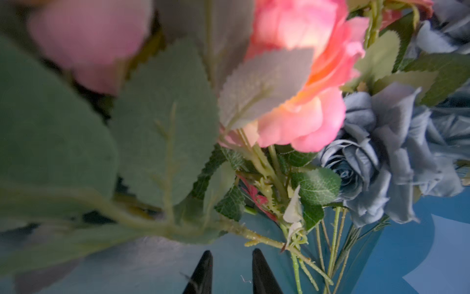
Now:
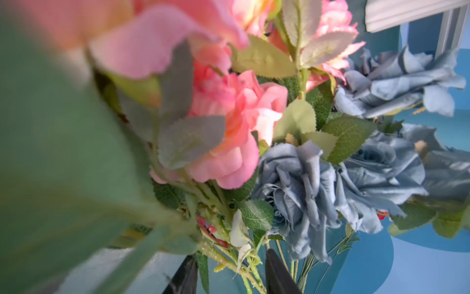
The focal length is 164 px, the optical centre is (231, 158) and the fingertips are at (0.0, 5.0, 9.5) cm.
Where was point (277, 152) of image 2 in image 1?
[348, 104]
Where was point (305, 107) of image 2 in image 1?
[392, 43]
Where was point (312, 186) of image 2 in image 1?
[399, 135]
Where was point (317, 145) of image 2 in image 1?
[409, 85]
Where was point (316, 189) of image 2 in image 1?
[403, 139]
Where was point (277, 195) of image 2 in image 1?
[347, 152]
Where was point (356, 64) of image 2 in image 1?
out of view
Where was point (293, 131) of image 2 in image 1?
[366, 79]
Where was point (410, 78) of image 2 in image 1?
out of view
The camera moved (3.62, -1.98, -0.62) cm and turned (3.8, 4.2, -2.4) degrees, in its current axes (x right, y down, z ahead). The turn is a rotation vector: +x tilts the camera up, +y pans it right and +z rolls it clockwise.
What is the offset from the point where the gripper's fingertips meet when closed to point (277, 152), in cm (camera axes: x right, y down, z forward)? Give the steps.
Match in image 1: (348, 104)
Lens distortion: small
Without the rotation = (348, 104) rotated by (-3.8, -4.2, 2.4) degrees = (331, 122)
Parallax in x = 331 − 277 = 54 px
Pixels from centre = 331 − 231 = 100 px
Depth = (focal length × move right − pixels from centre × move ahead) / parallax = (164 × 3.62 − 100 × (-0.62)) / 54 = (593.68 − (-62)) / 54 = 655.68 / 54 = 12.1 cm
Right of the camera = (x − centre x) × depth / focal length = (277 − 231) × 12.1 / 164 = 3.4 cm
Down from the camera = (y − centre y) × depth / focal length = (152 − 158) × 12.1 / 164 = -0.4 cm
Offset = (right, down, depth) − fingertips = (3.4, -0.4, 12.1) − (0.0, 5.0, 9.5) = (3.4, -5.4, 2.6) cm
Would the fingertips close on that exact spot? no
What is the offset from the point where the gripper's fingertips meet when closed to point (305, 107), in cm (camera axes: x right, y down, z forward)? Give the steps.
Match in image 1: (392, 43)
Lens distortion: small
Without the rotation = (392, 43) rotated by (-3.8, -4.2, 2.4) degrees = (368, 71)
Parallax in x = 368 − 305 = 63 px
Pixels from centre = 368 − 231 = 137 px
Depth = (focal length × move right − pixels from centre × move ahead) / parallax = (164 × 3.62 − 137 × (-0.62)) / 63 = (593.68 − (-84.94)) / 63 = 678.62 / 63 = 10.8 cm
Right of the camera ≈ 4.9 cm
Down from the camera ≈ -3.2 cm
Offset = (right, down, depth) − fingertips = (4.9, -3.2, 10.8) − (0.0, 5.0, 9.5) = (4.9, -8.2, 1.3) cm
Would the fingertips close on that exact spot? no
